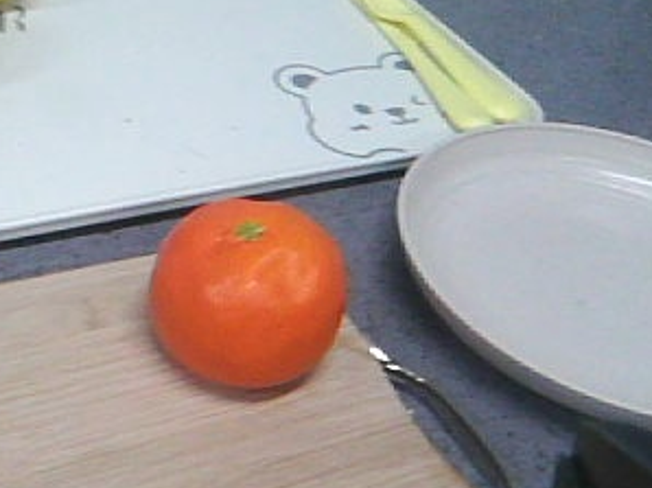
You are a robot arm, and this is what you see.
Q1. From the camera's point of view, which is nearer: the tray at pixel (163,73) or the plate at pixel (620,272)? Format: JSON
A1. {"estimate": "plate"}

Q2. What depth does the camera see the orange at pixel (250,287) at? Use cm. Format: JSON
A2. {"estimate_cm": 36.2}

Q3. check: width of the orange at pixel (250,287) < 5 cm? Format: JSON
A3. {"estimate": false}

